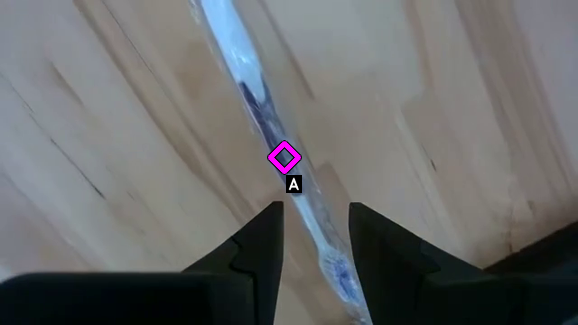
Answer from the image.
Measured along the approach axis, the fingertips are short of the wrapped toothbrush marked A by four centimetres.
